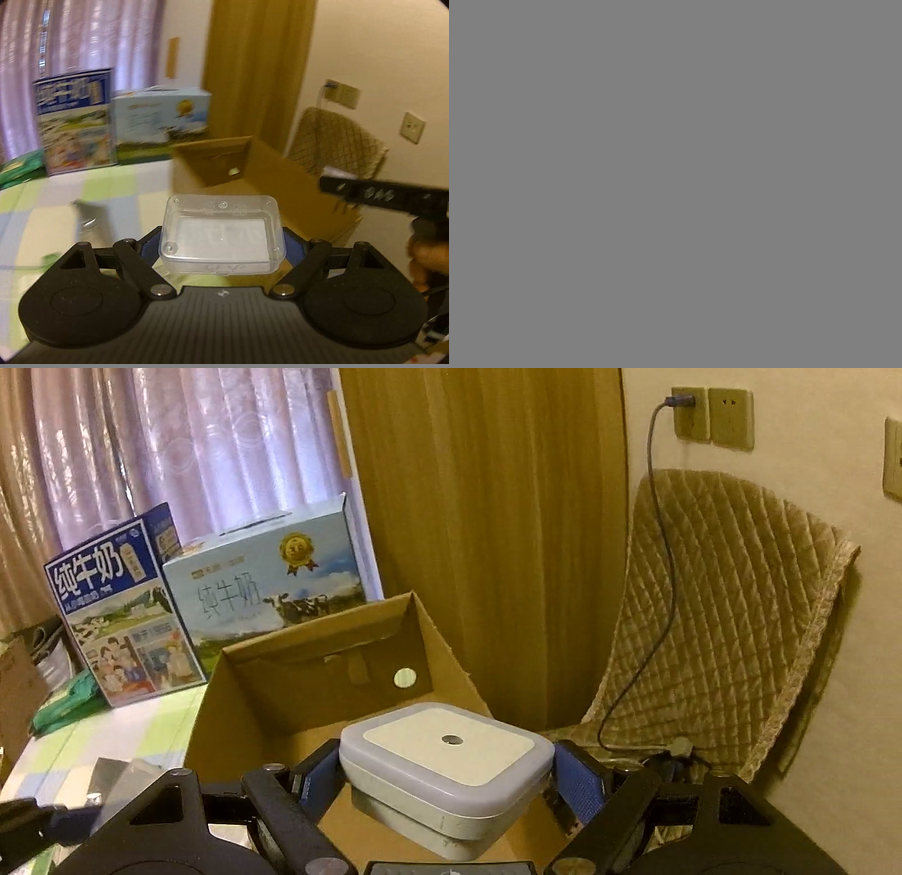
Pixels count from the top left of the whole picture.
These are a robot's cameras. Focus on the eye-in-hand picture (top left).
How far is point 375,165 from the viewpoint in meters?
0.585

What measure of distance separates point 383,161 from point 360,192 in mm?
688

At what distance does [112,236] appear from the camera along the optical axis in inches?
13.53

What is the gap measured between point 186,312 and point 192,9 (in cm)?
97.8

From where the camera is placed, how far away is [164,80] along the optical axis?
42.98 inches

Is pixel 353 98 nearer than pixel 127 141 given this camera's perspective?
No

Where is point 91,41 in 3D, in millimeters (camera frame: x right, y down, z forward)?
(-858, -898, 939)

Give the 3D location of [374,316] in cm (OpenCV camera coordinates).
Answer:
(4.3, 3.9, 3.8)

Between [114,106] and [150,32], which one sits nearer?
[114,106]

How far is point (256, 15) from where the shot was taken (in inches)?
23.66

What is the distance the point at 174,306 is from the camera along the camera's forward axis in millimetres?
52

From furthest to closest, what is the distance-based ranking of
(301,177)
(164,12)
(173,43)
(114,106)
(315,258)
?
(164,12), (173,43), (114,106), (301,177), (315,258)

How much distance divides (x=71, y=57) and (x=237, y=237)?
5.009 ft

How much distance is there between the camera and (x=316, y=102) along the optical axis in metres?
0.840

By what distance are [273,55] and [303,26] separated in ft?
0.778

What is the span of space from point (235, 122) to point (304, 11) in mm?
626

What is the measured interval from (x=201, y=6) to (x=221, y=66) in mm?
276

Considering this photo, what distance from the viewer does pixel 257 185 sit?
0.546m

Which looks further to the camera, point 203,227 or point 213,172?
point 213,172

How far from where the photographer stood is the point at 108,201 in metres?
0.435

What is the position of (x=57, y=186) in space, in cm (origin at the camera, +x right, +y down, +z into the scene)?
(-44.4, 1.9, 43.4)

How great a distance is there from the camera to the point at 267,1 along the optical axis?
0.578 meters

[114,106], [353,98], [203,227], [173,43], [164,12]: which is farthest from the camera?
[164,12]
